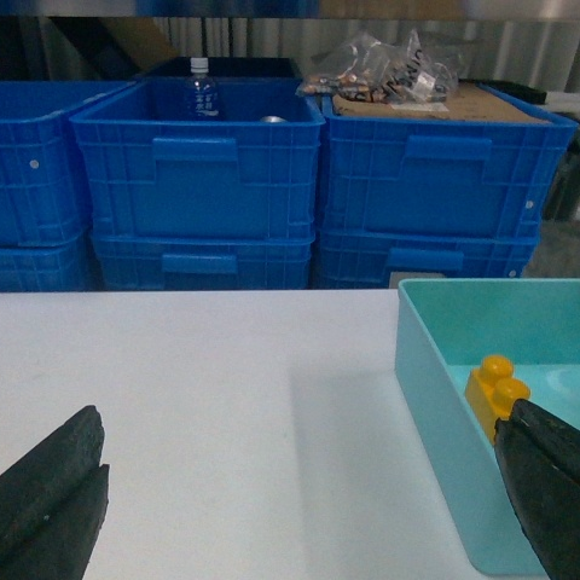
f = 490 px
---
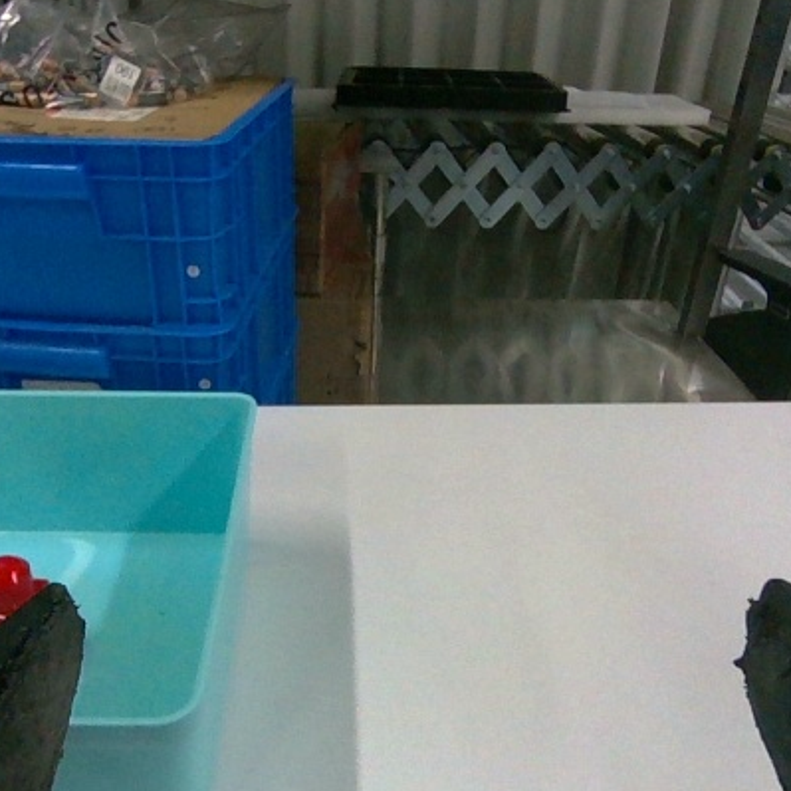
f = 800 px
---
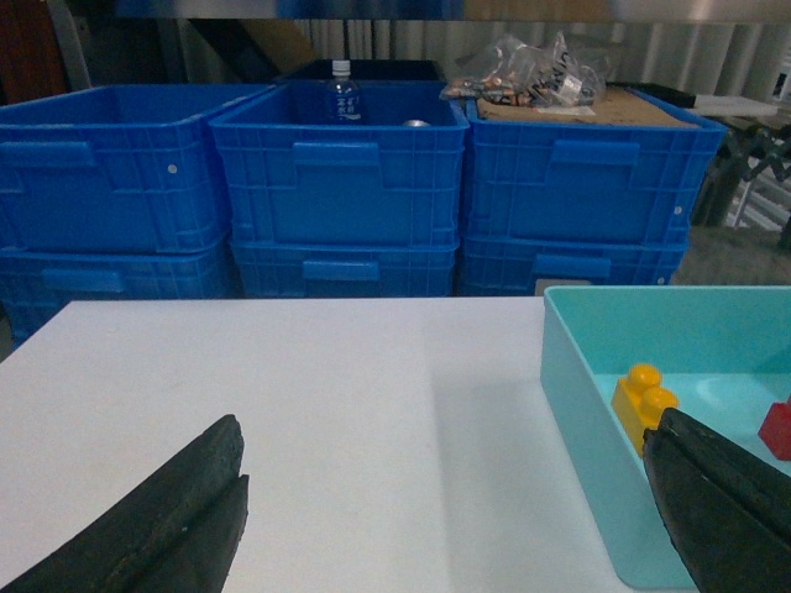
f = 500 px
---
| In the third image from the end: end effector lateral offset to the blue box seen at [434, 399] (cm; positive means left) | -12.2 |
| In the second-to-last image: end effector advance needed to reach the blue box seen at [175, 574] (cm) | 28.7 |
